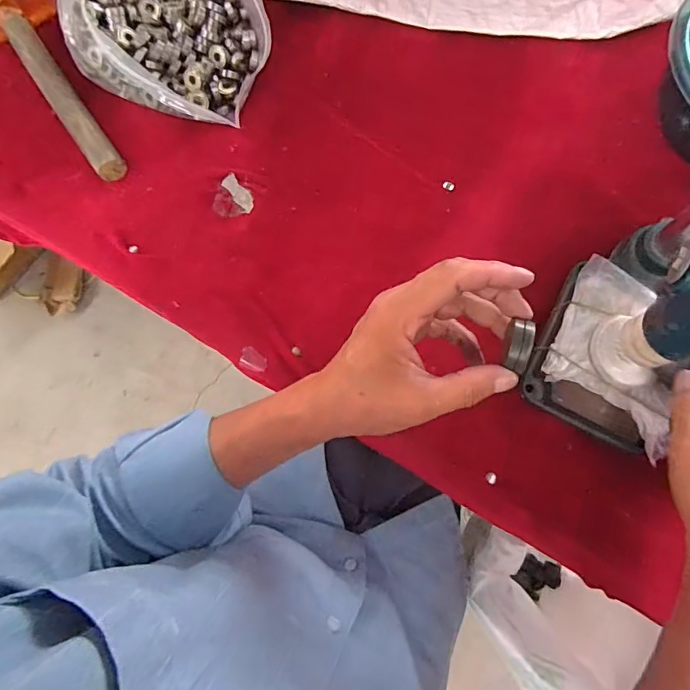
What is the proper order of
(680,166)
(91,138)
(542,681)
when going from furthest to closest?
(542,681) > (91,138) > (680,166)

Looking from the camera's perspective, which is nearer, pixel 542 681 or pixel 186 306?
pixel 186 306

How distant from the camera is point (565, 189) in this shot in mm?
444

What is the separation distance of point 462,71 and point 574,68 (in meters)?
0.12

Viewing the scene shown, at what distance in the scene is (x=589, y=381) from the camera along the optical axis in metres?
0.38

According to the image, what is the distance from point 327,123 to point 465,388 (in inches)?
14.12

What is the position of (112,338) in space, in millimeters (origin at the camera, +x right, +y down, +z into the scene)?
(-588, -26, 1267)

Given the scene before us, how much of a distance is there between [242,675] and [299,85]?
0.52m

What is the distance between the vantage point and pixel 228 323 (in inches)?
18.03

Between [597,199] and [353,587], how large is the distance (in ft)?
1.37

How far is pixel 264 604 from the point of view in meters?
0.33

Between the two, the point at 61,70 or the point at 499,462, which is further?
the point at 61,70

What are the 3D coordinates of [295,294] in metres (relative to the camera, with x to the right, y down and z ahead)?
(-0.045, -0.051, 0.457)

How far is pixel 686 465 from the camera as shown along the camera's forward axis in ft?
0.98

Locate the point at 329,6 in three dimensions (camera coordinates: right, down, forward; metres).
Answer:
(-0.016, -0.379, 0.500)

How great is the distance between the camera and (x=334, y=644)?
358 millimetres

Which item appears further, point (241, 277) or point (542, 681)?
point (542, 681)

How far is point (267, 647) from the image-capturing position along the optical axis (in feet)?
1.01

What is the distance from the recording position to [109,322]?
1.27 m

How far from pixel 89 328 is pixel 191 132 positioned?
92.3 centimetres

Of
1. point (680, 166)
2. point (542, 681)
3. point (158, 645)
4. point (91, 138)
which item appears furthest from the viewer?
point (542, 681)

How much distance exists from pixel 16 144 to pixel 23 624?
524mm

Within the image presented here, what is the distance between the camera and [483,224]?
45.3cm
